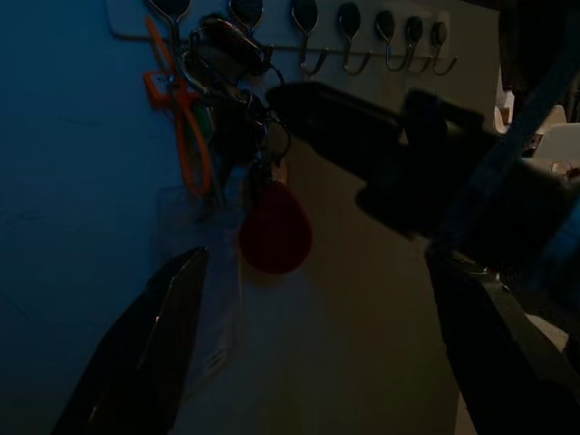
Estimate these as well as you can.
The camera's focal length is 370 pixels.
Estimate how far from the lens the red tag near 275,230 is. [inches] Format: JSON
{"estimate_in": 7.4}
Which has the larger distance to the camera, the spot at pixel 200,174 or the spot at pixel 343,44? Format: JSON
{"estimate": "spot at pixel 343,44"}
What's the range from the camera to the spot at pixel 66,117, in inches? Format: JSON
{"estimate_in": 5.0}
From where this photo was taken, how far away is the spot at pixel 186,188, in inches? Format: JSON
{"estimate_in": 6.4}
Is the spot at pixel 149,231 at less than 3 inches from the camera? Format: JSON
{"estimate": false}
If I'm looking through this camera, how far away is the spot at pixel 216,344, in inches? Format: JSON
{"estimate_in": 7.4}
If I'm looking through this camera, how far away is the spot at pixel 89,229, in inches? Format: JSON
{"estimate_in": 5.4}
